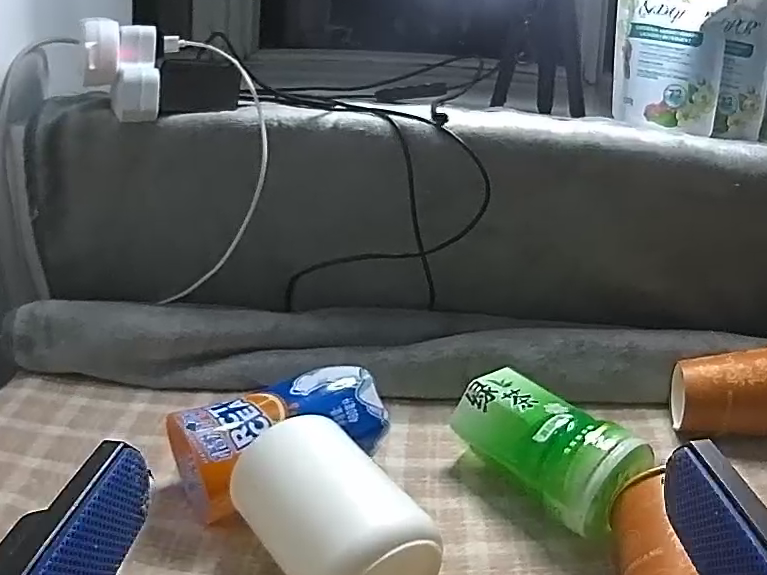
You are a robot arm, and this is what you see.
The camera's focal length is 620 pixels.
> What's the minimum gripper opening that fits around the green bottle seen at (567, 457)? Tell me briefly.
I'd estimate 5.3 cm.
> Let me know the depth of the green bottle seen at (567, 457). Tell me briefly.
Approximately 31.1 cm.
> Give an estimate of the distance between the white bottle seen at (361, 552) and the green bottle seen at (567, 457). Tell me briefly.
The distance is about 13.0 cm.
